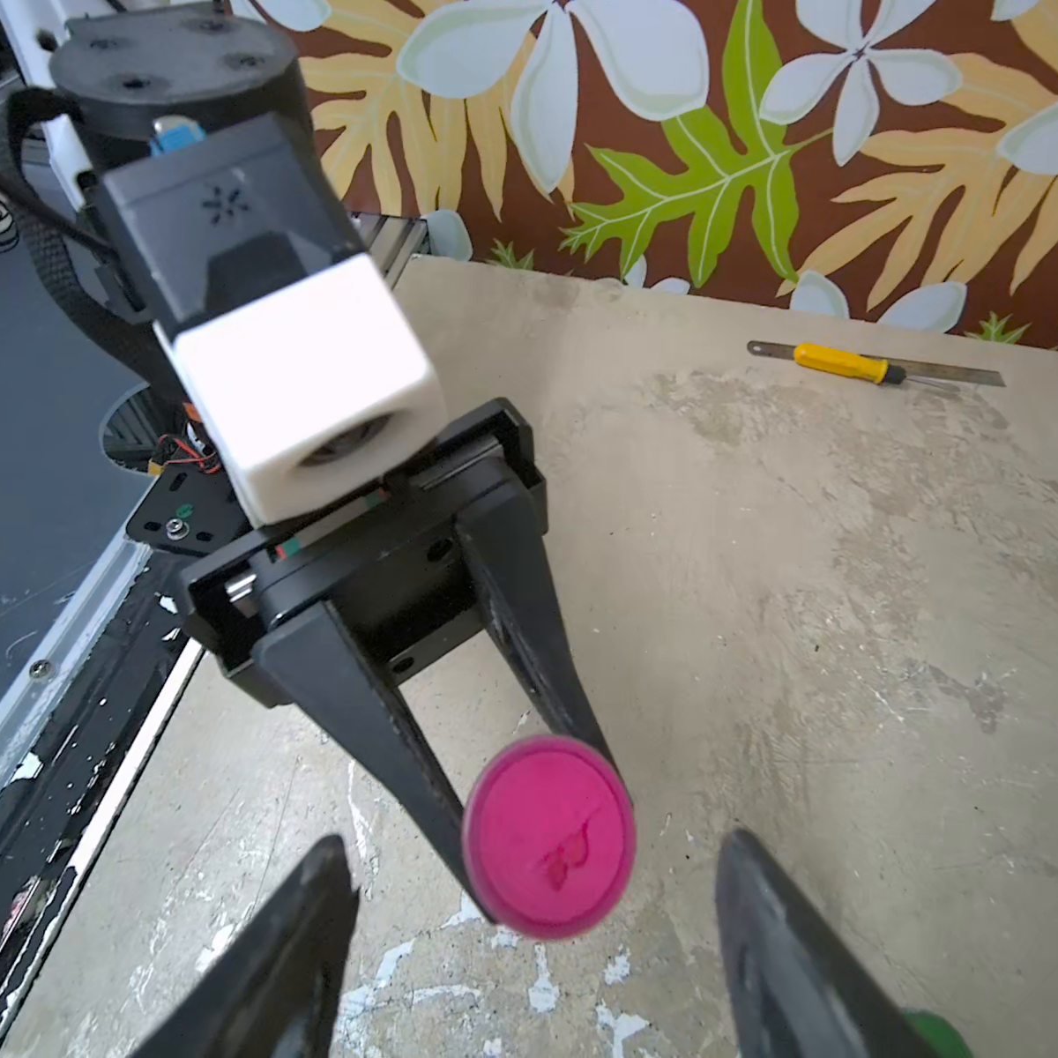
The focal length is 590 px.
To fit around the pink lid, the fingers should spread 32 millimetres.
Measured from the camera, the pink lid is 113 millimetres away.
